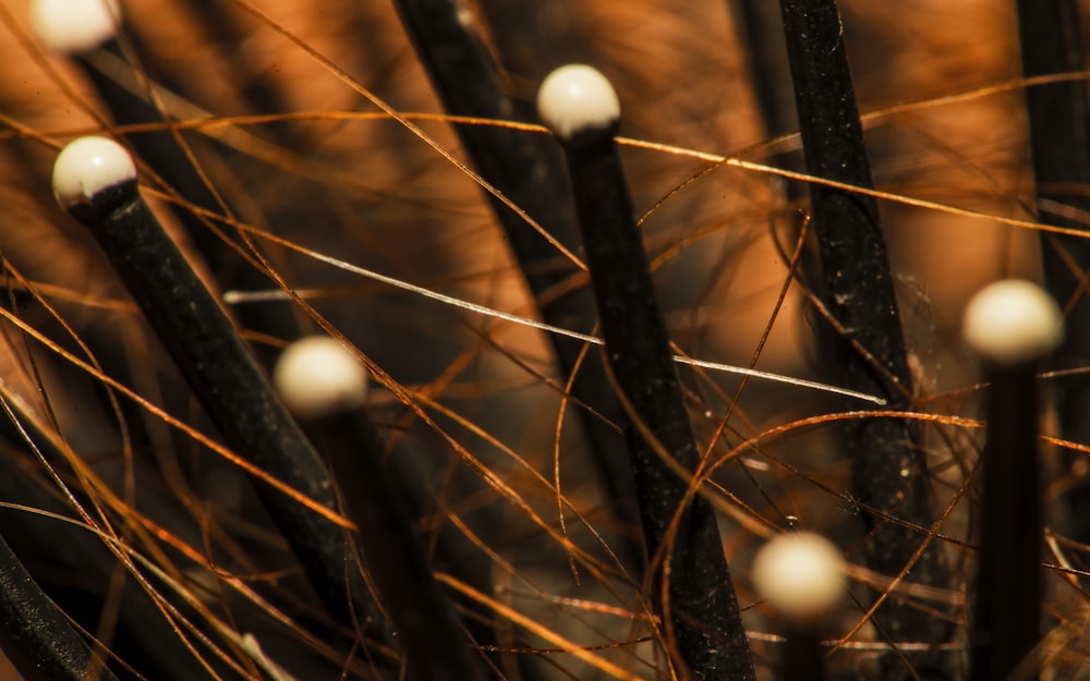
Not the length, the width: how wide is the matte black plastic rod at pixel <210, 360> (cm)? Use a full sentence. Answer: The real width of the matte black plastic rod at pixel <210, 360> is roughly 0.2cm.
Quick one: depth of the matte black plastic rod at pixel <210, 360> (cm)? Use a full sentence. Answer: The distance between the lens and the matte black plastic rod at pixel <210, 360> is 4.6cm.
